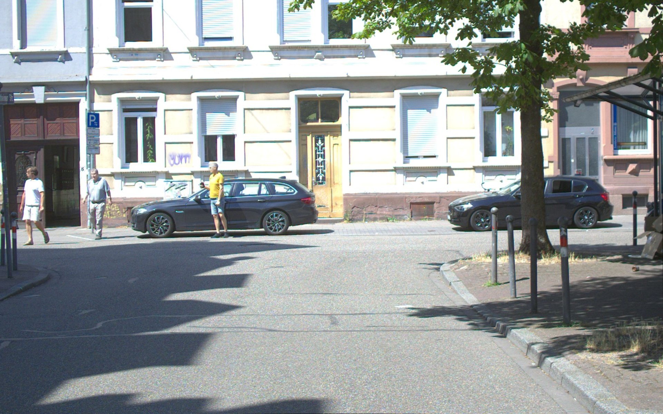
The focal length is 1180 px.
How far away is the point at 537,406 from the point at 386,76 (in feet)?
89.9

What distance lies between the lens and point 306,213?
99.8 ft

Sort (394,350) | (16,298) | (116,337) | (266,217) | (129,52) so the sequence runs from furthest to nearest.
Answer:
(129,52), (266,217), (16,298), (116,337), (394,350)

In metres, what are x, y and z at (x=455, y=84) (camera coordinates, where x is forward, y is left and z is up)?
(35.13, -3.75, 3.50)

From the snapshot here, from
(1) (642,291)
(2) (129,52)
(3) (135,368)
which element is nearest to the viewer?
(3) (135,368)

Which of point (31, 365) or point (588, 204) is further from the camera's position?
point (588, 204)

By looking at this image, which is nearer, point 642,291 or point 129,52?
point 642,291

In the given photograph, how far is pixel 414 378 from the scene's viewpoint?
30.1ft

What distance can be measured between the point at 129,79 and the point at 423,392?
27590 millimetres

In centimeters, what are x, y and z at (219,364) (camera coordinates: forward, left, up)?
(986, 92, -134)

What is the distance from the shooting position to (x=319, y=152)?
35.4m

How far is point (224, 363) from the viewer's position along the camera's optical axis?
391 inches

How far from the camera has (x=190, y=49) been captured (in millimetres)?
35070

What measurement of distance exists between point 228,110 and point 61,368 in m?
25.8

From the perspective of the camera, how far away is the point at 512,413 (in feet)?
26.0

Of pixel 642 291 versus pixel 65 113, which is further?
pixel 65 113

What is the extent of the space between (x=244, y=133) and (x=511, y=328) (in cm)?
2437

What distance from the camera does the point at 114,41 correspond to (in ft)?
115

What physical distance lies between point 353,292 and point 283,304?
5.03 ft

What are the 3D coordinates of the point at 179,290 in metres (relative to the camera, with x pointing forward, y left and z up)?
(16.34, 2.07, -1.20)

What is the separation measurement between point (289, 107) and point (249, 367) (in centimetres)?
2582

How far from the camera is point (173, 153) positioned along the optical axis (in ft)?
115

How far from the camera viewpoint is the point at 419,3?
19.1 m
